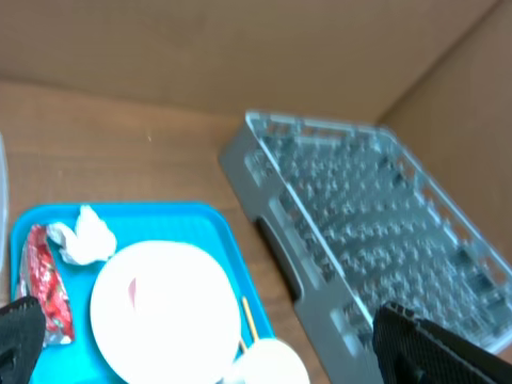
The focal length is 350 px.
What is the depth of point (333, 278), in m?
0.474
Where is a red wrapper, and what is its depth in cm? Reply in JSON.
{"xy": [40, 283], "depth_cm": 36.1}
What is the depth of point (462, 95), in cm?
85.5
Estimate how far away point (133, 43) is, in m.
0.581
